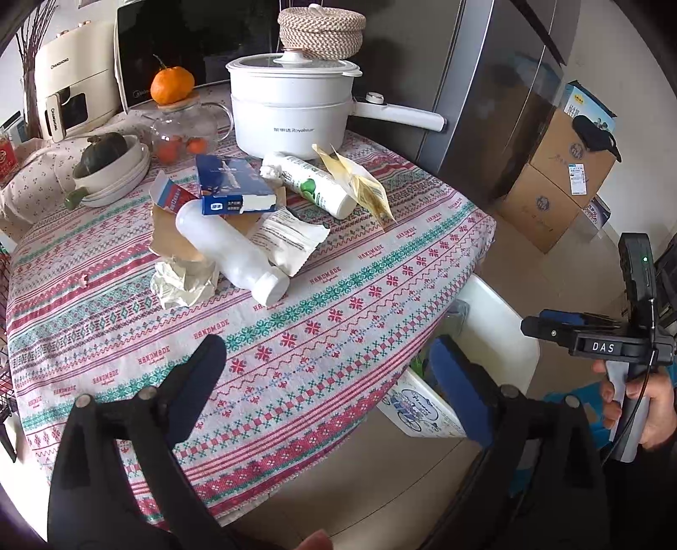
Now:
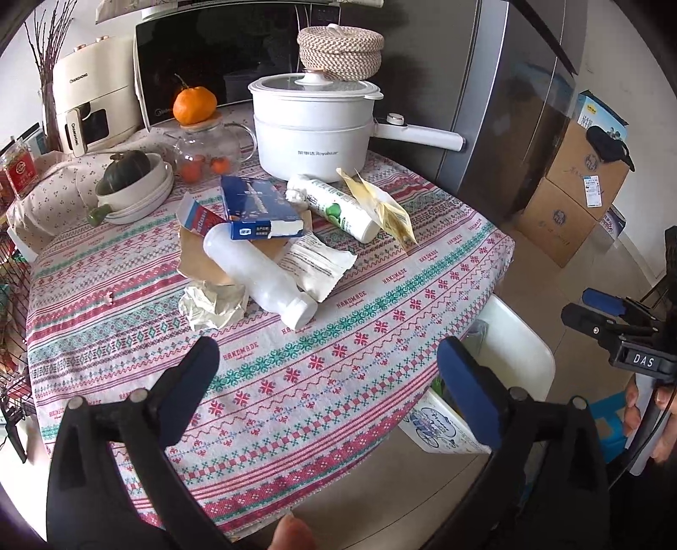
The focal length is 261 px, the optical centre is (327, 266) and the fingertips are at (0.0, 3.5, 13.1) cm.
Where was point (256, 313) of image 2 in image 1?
[227, 290]
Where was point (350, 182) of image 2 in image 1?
[326, 158]
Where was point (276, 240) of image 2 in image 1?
[249, 216]
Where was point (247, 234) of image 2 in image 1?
[219, 209]
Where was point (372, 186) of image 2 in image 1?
[348, 161]
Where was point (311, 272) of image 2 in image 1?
[283, 247]
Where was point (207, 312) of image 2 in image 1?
[176, 289]
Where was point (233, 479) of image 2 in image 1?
[206, 464]
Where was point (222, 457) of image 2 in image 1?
[194, 441]
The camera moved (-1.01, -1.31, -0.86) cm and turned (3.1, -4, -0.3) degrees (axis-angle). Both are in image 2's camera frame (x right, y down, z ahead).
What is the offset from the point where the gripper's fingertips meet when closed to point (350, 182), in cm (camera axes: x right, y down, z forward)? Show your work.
In image 1: (326, 158)
Lens distortion: small
Corrected for the turn = (326, 158) rotated by (-3.1, 4, 0.3) degrees = (345, 174)
Disparity in y = 174 - 182 = -8 px, too small to triangulate
Depth ≈ 34.9 cm
Right of the camera ≈ 3.2 cm
Down from the camera ≈ -11.7 cm
Offset = (right, down, depth) - fingertips = (3.2, -11.7, 34.9) - (0.0, 3.5, 13.1) = (3.2, -15.2, 21.8) cm
Is that point where the fingertips would close? no
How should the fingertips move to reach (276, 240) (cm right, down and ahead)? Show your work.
In image 1: (249, 216)
Lens distortion: small
Corrected for the turn = (249, 216) rotated by (-3.1, 4, 0.3) degrees = (269, 231)
Disparity in y = 231 - 240 = -9 px, too small to triangulate
Depth ≈ 33.0 cm
Right of the camera = (x - centre x) * depth / focal length = (276 - 327) * 33.0 / 261 = -6.4 cm
Down from the camera = (y - centre y) * depth / focal length = (240 - 266) * 33.0 / 261 = -3.3 cm
Offset = (right, down, depth) - fingertips = (-6.4, -3.3, 33.0) - (0.0, 3.5, 13.1) = (-6.4, -6.8, 19.9) cm
Is that point where the fingertips would close? no
